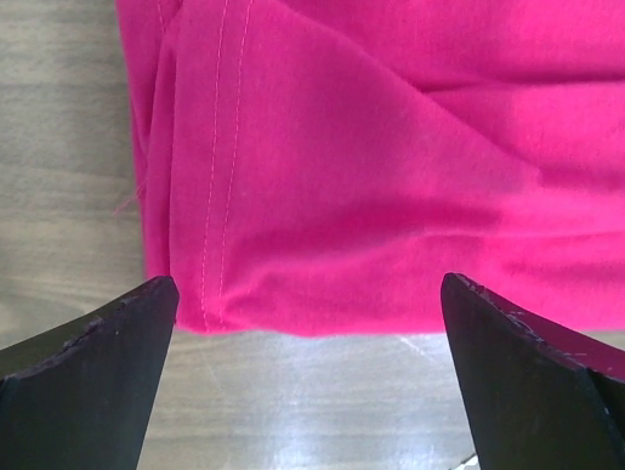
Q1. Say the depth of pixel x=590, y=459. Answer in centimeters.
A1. Approximately 7.1 centimeters.

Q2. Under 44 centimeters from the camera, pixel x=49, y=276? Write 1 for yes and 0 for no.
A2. 1

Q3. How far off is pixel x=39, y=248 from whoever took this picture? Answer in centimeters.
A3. Around 17.8 centimeters.

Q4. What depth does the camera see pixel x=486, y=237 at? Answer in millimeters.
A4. The camera is 175 millimeters from pixel x=486, y=237.

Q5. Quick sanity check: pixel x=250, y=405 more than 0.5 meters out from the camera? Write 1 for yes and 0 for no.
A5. 0

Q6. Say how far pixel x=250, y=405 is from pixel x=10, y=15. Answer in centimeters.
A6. Roughly 17.1 centimeters in a straight line.

